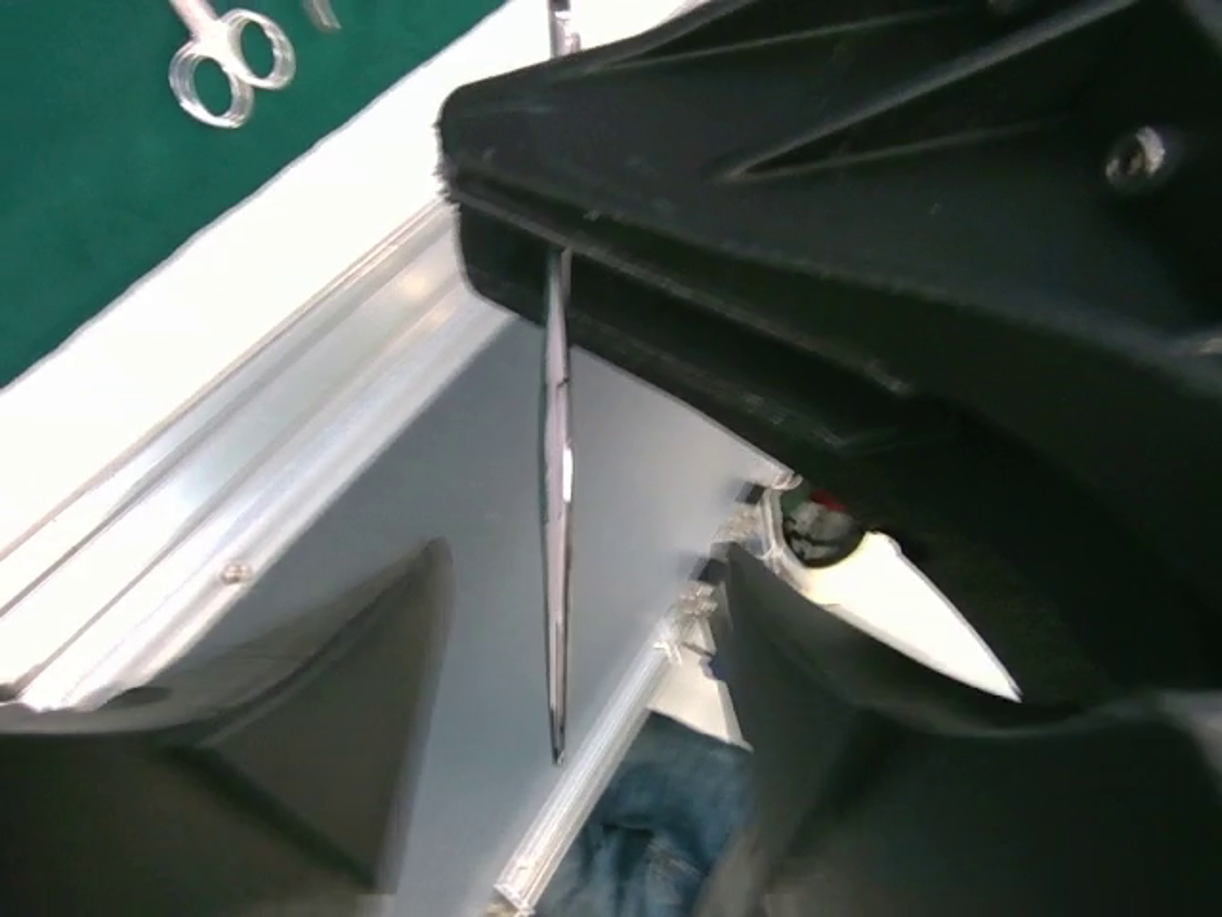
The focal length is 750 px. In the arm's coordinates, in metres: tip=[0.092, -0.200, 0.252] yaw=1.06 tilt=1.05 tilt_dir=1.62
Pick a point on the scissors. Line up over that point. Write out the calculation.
Scissors: pixel (214, 42)
Where the gripper would land: (69, 365)
Offset right in the image ≈ 0.076 m
Offset up in the image ≈ 0.111 m
Image right, in the arm's axes = (cos(yaw), sin(yaw)) = (cos(1.06), sin(1.06)) = (0.489, 0.872)
Image up, in the arm's axes = (-sin(yaw), cos(yaw)) = (-0.872, 0.489)
Move = offset right * image right + offset up * image up = 0.076 * (0.489, 0.872) + 0.111 * (-0.872, 0.489) = (-0.060, 0.121) m
Goal = tip + move = (0.092, -0.200) + (-0.060, 0.121) = (0.032, -0.079) m
Length of the move = sqrt((-0.060)^2 + 0.121^2) = 0.135 m
Lined up before the move (within 0.02 m)? 0.135 >= 0.02, so no
